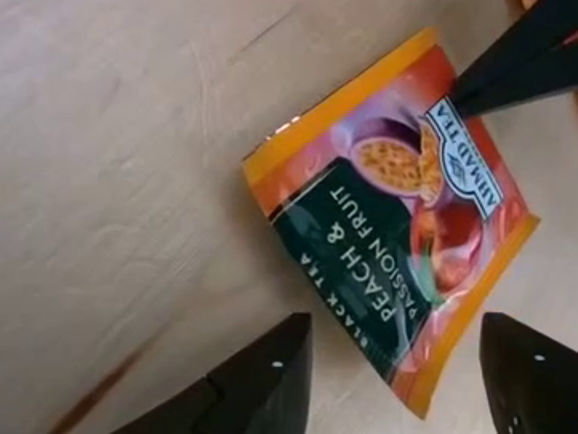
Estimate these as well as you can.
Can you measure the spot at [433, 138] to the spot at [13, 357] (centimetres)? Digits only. 9.8
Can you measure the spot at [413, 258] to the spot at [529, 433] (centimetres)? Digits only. 5.5
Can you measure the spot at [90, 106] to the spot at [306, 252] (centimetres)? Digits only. 4.6
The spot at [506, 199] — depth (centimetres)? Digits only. 13.9
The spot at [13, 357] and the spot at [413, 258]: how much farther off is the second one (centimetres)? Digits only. 3.8
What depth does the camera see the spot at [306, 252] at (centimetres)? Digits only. 10.3
